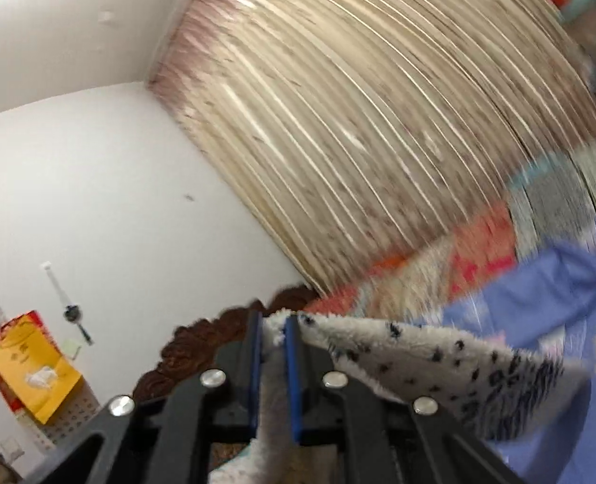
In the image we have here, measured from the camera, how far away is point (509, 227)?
76.9cm

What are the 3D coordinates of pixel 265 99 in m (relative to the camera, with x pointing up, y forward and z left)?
(0.852, 1.607, 0.179)

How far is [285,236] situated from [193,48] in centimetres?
152.9

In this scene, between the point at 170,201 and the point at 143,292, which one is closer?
the point at 143,292

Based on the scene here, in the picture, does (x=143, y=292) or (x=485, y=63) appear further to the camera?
(x=143, y=292)

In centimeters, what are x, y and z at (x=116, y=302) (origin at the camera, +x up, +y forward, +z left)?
(-27.7, 116.2, 84.1)

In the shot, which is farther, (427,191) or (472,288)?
(427,191)

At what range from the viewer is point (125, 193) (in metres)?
1.481

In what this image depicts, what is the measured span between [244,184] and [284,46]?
37.55 inches

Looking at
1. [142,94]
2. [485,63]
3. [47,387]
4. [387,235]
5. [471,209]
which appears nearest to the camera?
[47,387]

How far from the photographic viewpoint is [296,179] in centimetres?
172.6

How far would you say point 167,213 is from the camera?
158.8 cm

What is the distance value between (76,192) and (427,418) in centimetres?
178.8

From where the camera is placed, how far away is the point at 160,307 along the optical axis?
4.220 feet

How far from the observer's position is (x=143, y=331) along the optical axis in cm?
117.2

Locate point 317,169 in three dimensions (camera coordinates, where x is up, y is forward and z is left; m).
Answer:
(0.410, 1.622, -0.115)

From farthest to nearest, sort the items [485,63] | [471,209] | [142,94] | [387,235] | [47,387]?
1. [142,94]
2. [387,235]
3. [471,209]
4. [485,63]
5. [47,387]

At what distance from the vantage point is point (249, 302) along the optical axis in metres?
1.604

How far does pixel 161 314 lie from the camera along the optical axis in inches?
50.10

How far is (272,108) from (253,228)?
78.1cm

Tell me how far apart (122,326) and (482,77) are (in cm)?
198.0

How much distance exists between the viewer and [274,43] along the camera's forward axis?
55.42 inches

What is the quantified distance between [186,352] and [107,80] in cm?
214.7
